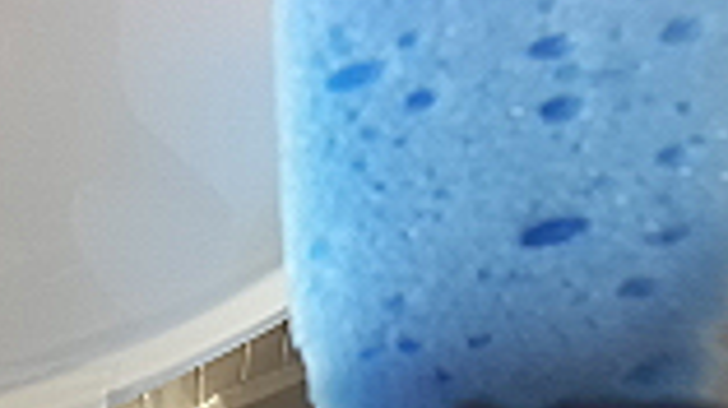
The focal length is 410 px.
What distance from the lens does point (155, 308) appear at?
0.16 m

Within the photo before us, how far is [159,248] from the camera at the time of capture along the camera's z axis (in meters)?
0.16

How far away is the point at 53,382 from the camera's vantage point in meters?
0.14

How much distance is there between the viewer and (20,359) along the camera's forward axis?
0.14 meters

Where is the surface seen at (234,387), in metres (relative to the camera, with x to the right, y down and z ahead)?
(-0.233, 0.328, 0.707)

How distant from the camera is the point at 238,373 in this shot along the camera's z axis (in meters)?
0.70

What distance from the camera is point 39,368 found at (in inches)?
5.49

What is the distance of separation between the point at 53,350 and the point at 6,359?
0.044 ft

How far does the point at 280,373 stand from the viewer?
0.77 metres

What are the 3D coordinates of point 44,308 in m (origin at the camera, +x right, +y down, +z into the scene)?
(-0.118, 0.038, 0.142)

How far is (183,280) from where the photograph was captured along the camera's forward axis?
0.529ft

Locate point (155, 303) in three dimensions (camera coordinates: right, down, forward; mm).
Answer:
(-83, 40, 156)

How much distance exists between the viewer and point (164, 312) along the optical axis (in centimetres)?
15.8
